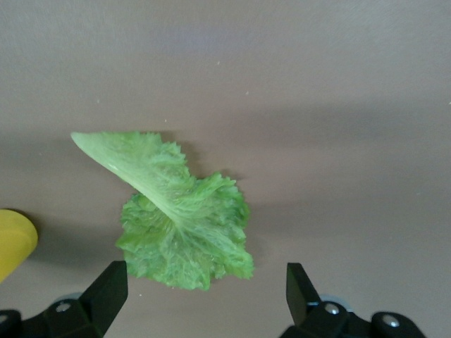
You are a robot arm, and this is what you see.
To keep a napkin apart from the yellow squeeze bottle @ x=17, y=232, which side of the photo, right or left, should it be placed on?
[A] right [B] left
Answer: [A]
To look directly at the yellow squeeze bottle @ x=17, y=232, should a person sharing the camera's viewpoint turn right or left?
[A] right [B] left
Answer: [B]
